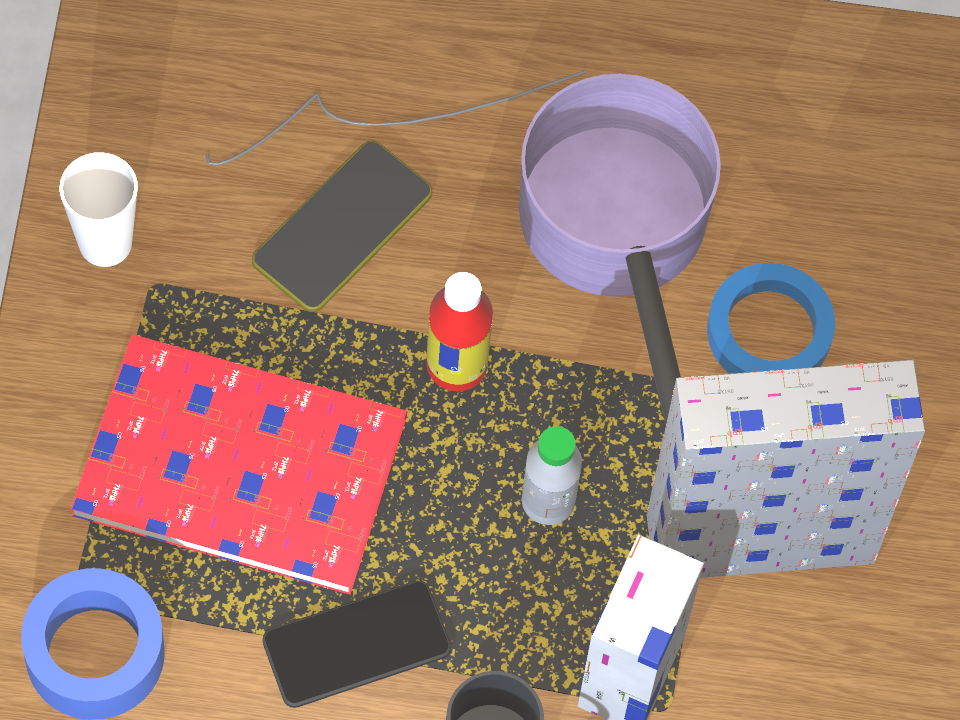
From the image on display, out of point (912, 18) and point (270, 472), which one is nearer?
point (270, 472)

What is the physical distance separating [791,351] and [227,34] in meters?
0.58

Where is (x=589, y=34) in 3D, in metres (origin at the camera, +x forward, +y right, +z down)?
(3.363, 0.098, -0.291)

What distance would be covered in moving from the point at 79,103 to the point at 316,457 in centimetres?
40.3

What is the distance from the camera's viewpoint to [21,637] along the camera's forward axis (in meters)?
3.06

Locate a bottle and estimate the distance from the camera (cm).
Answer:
[551,477], 308.4 cm

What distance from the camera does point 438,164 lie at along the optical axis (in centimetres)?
330.6

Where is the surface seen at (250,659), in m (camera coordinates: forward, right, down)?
(3.117, -0.190, 0.248)

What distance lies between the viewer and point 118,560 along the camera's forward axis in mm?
3145

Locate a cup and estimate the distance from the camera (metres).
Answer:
(100, 206), 3.247 metres

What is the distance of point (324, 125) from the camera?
3317mm

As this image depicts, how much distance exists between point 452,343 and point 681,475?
28.3cm

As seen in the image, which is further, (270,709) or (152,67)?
(152,67)

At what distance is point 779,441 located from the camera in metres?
2.89

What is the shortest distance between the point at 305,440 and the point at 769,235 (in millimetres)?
452

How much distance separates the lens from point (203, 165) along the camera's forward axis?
10.815ft

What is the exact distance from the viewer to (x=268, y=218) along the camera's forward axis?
327.8cm

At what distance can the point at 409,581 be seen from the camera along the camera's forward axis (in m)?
3.15

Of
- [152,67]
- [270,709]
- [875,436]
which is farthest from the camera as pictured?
[152,67]
